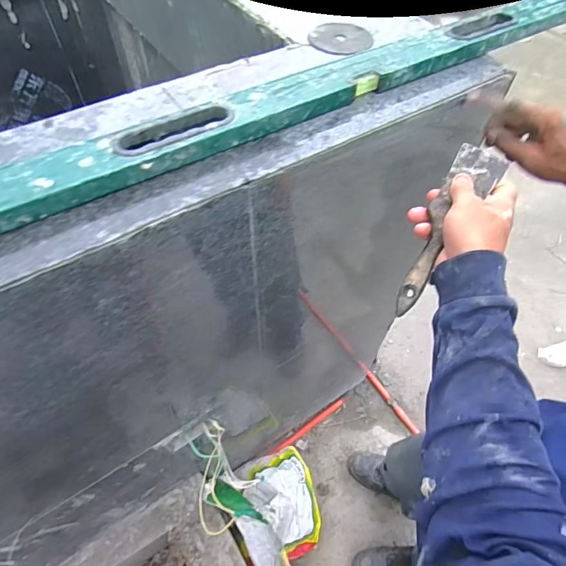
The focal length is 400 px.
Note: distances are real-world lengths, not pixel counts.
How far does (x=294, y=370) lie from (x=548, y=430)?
1.021 m

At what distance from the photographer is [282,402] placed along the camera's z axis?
4.736 feet

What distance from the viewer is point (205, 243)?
412 millimetres

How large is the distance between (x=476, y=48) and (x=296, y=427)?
114.7 cm

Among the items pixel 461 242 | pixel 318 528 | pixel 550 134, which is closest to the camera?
pixel 461 242

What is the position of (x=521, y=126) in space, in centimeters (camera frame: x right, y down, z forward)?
(28.5, -18.7, 47.3)

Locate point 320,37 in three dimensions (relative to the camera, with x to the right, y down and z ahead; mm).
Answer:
(53, -342, 553)

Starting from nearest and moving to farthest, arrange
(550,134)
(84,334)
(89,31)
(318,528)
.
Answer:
(84,334) → (550,134) → (318,528) → (89,31)

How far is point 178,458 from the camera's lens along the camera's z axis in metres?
0.983

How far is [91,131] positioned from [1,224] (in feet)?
0.487

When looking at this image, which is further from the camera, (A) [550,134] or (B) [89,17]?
(B) [89,17]

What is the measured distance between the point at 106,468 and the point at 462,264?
634mm

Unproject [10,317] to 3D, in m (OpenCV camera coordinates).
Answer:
(-0.230, 0.029, 0.335)

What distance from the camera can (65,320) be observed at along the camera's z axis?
0.372 meters

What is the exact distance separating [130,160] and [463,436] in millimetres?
368

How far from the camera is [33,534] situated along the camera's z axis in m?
0.679

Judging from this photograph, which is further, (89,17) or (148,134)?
(89,17)

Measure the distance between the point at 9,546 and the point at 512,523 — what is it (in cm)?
75.6

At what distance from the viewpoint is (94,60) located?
1375 mm

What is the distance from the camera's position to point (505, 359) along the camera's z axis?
322mm

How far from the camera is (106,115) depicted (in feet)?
1.434

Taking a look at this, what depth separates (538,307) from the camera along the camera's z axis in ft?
5.636

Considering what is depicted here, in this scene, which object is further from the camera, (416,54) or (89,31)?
(89,31)
